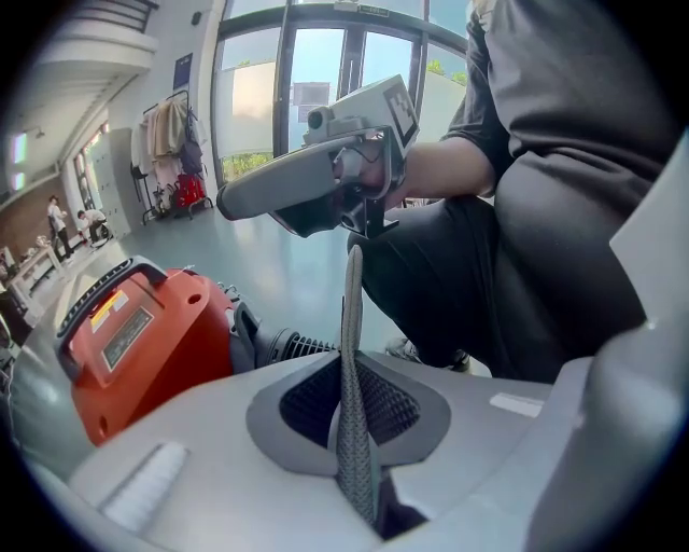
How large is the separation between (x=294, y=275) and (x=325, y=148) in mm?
803

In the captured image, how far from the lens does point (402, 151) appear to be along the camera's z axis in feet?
0.392

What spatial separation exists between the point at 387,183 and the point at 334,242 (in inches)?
42.39

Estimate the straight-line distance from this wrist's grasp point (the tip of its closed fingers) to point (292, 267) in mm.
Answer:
851

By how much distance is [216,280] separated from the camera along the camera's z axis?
2.465 ft

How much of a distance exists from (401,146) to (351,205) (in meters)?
0.075

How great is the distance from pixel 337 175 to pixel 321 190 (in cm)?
1.8

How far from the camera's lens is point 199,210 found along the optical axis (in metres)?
1.620

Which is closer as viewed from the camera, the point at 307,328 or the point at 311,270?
the point at 307,328

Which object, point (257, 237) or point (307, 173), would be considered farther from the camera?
point (257, 237)

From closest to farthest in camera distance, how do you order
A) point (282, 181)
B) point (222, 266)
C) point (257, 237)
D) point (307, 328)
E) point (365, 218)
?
point (282, 181) → point (365, 218) → point (307, 328) → point (222, 266) → point (257, 237)

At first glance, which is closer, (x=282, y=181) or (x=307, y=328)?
(x=282, y=181)

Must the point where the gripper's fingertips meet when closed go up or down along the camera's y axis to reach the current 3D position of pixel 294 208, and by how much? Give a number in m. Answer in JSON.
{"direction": "up", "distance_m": 0.117}

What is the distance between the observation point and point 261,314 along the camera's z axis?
63.7 centimetres

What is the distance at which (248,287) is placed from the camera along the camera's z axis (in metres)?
0.739

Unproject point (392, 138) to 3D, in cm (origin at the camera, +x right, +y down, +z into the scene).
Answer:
(3.9, -11.0, 11.0)

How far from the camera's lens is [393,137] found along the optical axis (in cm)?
10.9

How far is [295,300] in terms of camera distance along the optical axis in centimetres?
72.1

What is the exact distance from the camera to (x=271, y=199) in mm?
101

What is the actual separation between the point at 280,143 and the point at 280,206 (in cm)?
224.7

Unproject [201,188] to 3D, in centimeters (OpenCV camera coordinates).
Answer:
(-175.1, -103.0, 147.8)

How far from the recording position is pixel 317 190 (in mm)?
110

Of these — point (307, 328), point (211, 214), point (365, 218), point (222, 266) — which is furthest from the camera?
point (211, 214)

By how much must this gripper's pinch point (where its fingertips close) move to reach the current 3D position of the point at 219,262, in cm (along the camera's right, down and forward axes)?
(-78.6, -11.3, 75.2)

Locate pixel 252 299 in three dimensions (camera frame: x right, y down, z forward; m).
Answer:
(-0.425, 0.124, 0.687)

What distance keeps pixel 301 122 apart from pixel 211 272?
1921 millimetres
